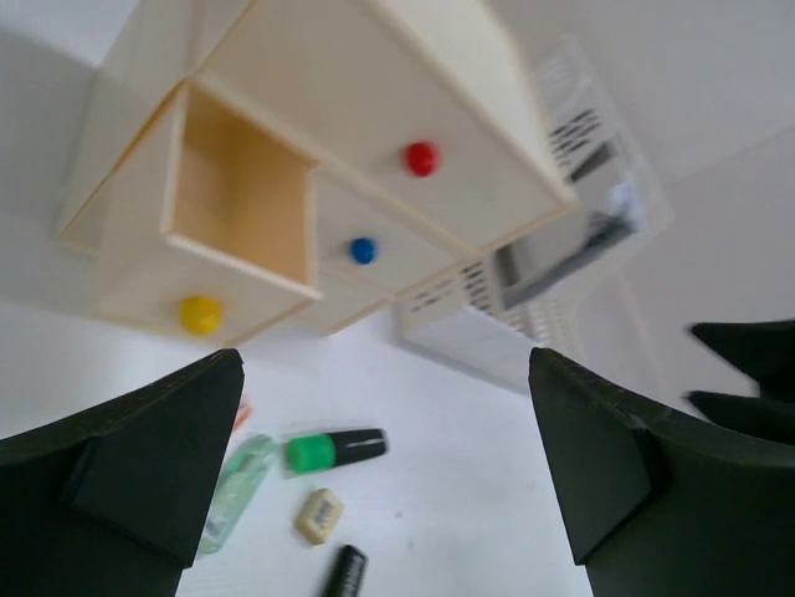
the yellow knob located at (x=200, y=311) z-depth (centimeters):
21.3
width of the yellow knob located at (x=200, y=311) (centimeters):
1.8
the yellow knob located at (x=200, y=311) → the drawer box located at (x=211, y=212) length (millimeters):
100
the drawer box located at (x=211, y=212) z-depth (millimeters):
290
